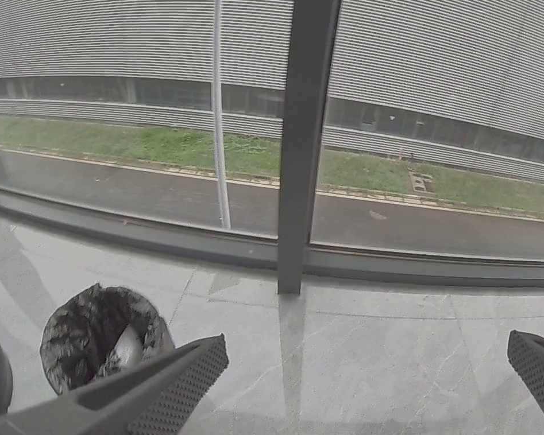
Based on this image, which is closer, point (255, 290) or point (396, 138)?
point (396, 138)

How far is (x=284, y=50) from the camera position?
0.61 m

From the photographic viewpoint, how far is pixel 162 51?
671 mm

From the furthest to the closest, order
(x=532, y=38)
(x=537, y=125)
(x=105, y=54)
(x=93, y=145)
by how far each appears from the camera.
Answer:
(x=93, y=145)
(x=105, y=54)
(x=537, y=125)
(x=532, y=38)

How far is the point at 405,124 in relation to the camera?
0.65 m

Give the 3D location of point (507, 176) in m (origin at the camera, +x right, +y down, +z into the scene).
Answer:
(0.648, -0.107, 0.655)

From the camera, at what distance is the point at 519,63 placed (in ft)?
1.57

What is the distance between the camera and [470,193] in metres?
0.72

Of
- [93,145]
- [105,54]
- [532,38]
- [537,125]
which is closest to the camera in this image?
[532,38]

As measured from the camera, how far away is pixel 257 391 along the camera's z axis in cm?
64.6

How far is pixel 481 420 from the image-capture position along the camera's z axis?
1.681 ft

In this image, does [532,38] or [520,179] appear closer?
[532,38]

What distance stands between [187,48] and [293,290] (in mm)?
678

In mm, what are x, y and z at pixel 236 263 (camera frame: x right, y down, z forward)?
(-108, 138, 931)

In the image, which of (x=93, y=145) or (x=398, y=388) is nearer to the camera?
(x=398, y=388)

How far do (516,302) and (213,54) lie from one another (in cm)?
115.1

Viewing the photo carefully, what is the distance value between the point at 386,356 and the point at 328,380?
0.528ft

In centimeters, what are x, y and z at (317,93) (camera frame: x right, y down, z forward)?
(7.1, -21.2, 48.6)

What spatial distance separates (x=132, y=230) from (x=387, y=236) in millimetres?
816

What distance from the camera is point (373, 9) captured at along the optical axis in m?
0.50

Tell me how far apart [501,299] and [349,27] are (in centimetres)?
92.9

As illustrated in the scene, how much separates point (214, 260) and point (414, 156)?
66.1cm

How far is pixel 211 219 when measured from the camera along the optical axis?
96.5 cm
